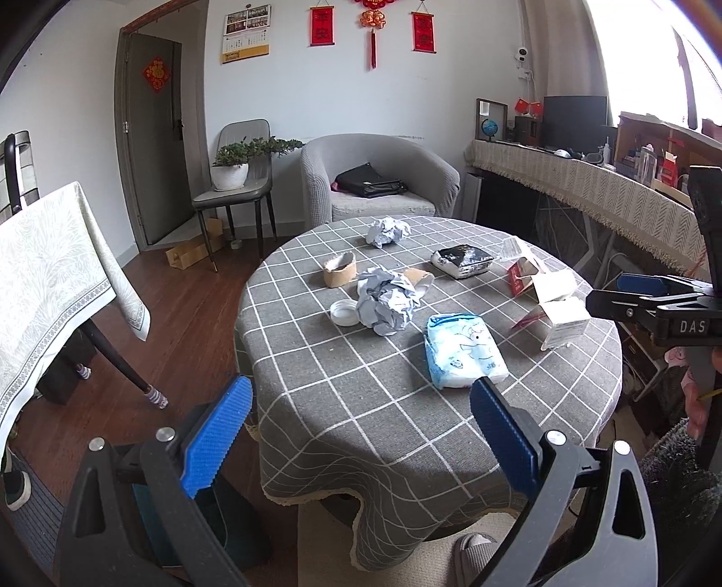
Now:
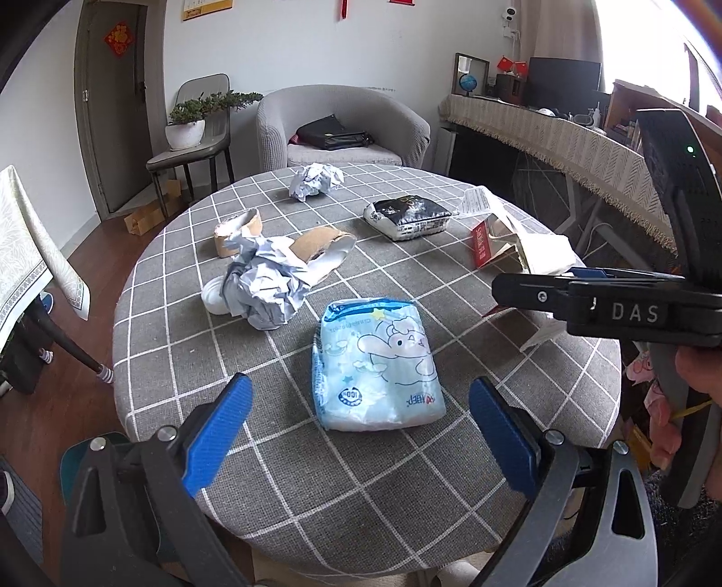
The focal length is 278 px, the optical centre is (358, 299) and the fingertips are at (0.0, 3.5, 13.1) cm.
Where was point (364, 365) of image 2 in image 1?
[459, 350]
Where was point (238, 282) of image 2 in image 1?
[378, 300]
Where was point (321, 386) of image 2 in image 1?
[436, 362]
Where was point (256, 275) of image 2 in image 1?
[392, 296]
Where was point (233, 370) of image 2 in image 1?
[368, 360]
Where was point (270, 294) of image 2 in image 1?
[400, 308]
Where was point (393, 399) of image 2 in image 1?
[479, 366]
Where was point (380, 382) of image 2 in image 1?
[469, 359]
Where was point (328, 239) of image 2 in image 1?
[420, 276]
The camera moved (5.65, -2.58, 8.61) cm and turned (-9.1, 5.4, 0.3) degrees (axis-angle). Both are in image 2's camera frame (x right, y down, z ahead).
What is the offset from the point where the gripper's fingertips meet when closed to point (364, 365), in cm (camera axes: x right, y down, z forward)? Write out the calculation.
Same point in image 1: (459, 350)
Lens distortion: too large to triangulate
Depth ≈ 13.1 cm
Right of the camera = (x − centre x) × depth ÷ focal length = (364 − 358) × 13.1 ÷ 278 = 0.3 cm
Down from the camera = (y − centre y) × depth ÷ focal length = (365 − 299) × 13.1 ÷ 278 = 3.1 cm
From the fingertips = (right, down, depth) − fingertips = (0.3, 3.1, 13.1) − (0.0, 3.5, 13.1) = (0.3, -0.4, 0.0) cm
Would the fingertips close on that exact spot? yes
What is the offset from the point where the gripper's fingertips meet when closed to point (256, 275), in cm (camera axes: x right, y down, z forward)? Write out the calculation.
Same point in image 1: (392, 296)
Lens distortion: small
With the camera's turn undone = (392, 296) rotated by (9.1, -5.4, -0.3) degrees = (366, 251)
Parallax in x = 366 − 256 = 110 px
Pixels from centre = 366 − 358 = 8 px
Depth = (focal length × move right − pixels from centre × move ahead) ÷ parallax = (278 × 5.65 − 8 × 8.61) ÷ 110 = (1570.7 − 68.88) ÷ 110 = 1501.82 ÷ 110 = 13.7 cm
Right of the camera ≈ -5.3 cm
Down from the camera ≈ -1.2 cm
From the fingertips = (right, down, depth) − fingertips = (-5.3, -1.2, 13.7) − (0.0, 3.5, 13.1) = (-5.3, -4.7, 0.6) cm
Would the fingertips close on that exact spot? no
